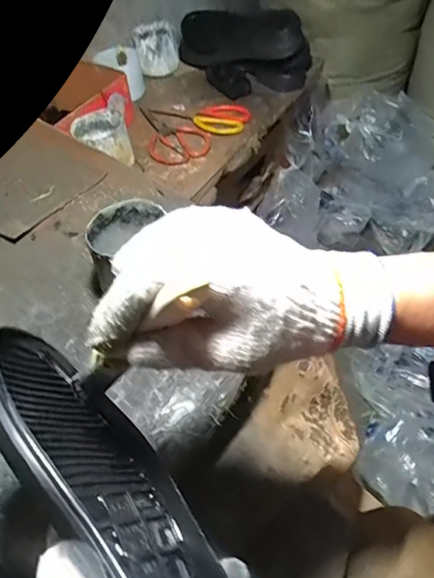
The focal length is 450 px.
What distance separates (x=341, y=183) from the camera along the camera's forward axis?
1.407 m

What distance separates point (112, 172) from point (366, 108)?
77.7 centimetres

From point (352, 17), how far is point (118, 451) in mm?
1259

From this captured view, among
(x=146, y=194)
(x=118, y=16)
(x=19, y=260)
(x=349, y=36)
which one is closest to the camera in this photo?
(x=19, y=260)

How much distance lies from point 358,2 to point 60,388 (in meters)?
1.235

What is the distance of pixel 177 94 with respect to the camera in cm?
95.6

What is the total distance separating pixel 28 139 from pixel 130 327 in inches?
26.19

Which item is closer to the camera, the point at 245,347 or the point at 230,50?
the point at 245,347

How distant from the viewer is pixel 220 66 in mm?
982

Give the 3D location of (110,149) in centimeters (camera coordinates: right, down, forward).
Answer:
(-16.9, -22.2, 70.9)

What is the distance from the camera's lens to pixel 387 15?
1175 millimetres

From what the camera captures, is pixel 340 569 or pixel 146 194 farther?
pixel 146 194

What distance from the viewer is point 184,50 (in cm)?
107.3

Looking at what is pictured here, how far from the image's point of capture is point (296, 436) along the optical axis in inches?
20.78

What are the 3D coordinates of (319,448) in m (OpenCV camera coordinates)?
(0.117, 0.183, 0.512)

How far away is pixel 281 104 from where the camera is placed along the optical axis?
35.77 inches

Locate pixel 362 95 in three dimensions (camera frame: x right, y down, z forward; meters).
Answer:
(0.389, -0.518, 1.193)

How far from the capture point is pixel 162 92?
96.7 centimetres

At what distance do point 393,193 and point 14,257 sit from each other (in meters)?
1.056

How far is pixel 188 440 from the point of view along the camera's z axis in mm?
425

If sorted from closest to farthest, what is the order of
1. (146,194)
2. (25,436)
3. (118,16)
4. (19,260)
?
(25,436), (19,260), (146,194), (118,16)

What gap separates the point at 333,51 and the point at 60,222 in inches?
38.65

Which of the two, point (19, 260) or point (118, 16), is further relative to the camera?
point (118, 16)
